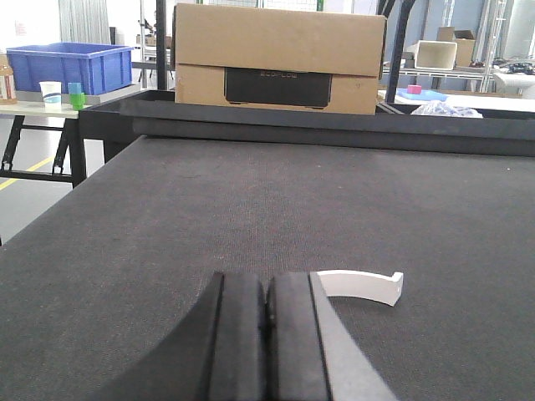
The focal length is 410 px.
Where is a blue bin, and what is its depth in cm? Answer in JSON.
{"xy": [99, 66], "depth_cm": 142.6}
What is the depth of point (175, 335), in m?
0.081
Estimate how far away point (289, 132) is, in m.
0.918
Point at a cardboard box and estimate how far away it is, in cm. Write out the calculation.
Position in the image: (244, 58)
Endpoints: (175, 52), (380, 65)
Span in pixels = sqrt((380 - 175)^2 + (65 - 52)^2) = 205 px
Actual span: about 44.3 cm
Distance from the camera = focal length * actual span / span in pixels = 410 * 44.3 / 205 = 88.6 cm
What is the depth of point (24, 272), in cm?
40.8
